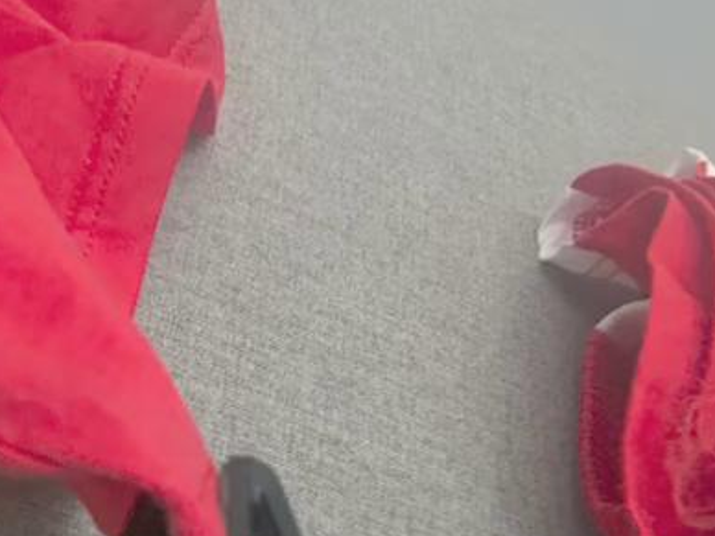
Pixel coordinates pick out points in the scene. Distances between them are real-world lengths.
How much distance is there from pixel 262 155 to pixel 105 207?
2.13 inches

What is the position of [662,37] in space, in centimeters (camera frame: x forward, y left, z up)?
(70.9, -20.7, 15.7)

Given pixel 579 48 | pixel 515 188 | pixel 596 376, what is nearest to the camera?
pixel 596 376

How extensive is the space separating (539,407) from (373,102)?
9.4 cm

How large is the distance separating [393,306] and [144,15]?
0.085m

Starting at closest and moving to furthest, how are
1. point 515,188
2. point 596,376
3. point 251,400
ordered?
point 251,400, point 596,376, point 515,188

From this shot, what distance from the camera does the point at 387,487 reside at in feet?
0.587

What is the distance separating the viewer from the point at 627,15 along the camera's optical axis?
70.1 cm

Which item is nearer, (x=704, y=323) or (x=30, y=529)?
(x=30, y=529)

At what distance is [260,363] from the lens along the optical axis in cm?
17.9

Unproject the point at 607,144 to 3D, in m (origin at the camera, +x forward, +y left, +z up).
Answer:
(0.313, -0.076, 0.037)

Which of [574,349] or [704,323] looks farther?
[574,349]

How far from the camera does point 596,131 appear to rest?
31.5cm

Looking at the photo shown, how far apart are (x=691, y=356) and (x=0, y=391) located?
0.448 feet

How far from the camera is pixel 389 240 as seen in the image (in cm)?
22.4

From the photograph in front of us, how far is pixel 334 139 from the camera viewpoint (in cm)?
23.7

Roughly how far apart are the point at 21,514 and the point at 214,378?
50 mm

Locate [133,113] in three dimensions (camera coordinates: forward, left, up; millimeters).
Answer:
(180, 44, 30)

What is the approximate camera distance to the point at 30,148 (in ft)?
0.556

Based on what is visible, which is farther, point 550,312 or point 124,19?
point 550,312

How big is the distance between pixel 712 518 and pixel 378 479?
0.058 meters

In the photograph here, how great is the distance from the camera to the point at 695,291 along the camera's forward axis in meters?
0.202

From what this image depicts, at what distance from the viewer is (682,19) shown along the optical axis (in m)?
0.703
